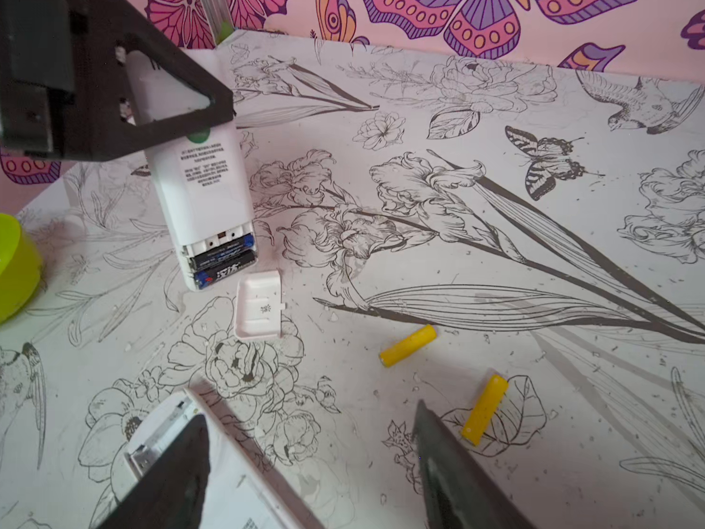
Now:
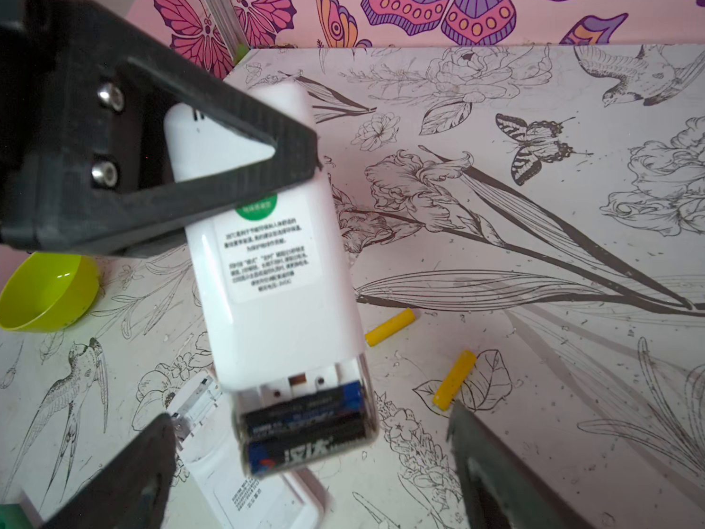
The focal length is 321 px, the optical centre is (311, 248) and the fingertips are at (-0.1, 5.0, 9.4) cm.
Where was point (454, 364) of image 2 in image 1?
[482, 391]
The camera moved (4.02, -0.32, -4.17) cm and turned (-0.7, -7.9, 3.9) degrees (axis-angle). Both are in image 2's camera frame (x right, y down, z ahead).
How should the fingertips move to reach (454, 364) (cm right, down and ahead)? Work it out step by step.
Same point in image 1: (482, 391)
Lens distortion: small
With the camera's turn undone = (482, 391) rotated by (0.7, 7.9, -3.9) degrees = (553, 385)
Parallax in x = 553 − 454 = 99 px
Pixels from centre = 553 − 311 = 242 px
Depth = (focal length × move right − pixels from centre × move ahead) / parallax = (321 × 4.02 − 242 × (-4.17)) / 99 = (1290.42 − (-1009.14)) / 99 = 2299.56 / 99 = 23.2 cm
Right of the camera ≈ 10.4 cm
Down from the camera ≈ 7.9 cm
Offset = (right, down, depth) − fingertips = (10.4, 7.9, 23.2) − (-0.1, 5.0, 9.4) = (10.5, 2.9, 13.8) cm
Between the fingers? no
